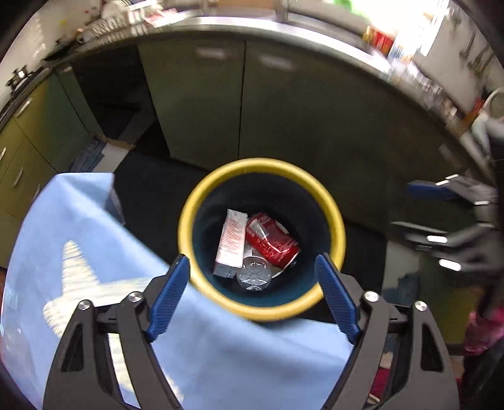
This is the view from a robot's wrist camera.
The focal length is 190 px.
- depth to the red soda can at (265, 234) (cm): 35
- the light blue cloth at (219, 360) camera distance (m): 0.15
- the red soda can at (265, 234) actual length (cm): 11
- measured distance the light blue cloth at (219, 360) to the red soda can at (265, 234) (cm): 24
